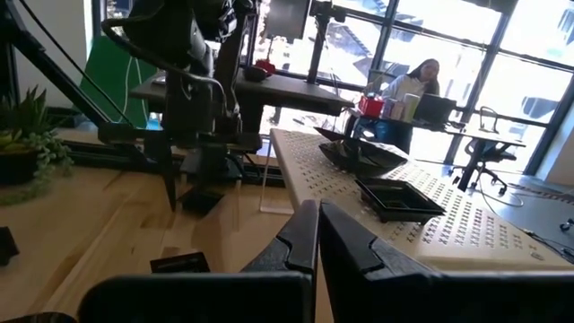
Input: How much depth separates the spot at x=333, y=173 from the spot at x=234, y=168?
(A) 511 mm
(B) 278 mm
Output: B
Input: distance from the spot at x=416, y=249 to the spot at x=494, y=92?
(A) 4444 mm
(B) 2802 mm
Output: A
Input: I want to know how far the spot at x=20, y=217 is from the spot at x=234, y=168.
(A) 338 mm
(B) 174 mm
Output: A
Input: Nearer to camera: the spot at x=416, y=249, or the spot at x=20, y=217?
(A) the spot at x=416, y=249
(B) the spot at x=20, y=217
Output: A
